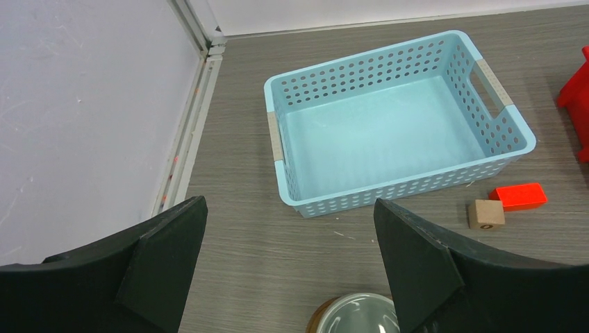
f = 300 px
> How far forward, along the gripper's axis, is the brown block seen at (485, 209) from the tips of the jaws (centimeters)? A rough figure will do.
11
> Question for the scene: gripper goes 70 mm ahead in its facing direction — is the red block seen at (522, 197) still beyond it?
Yep.
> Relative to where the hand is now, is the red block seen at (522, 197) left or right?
right
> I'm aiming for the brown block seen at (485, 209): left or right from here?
right
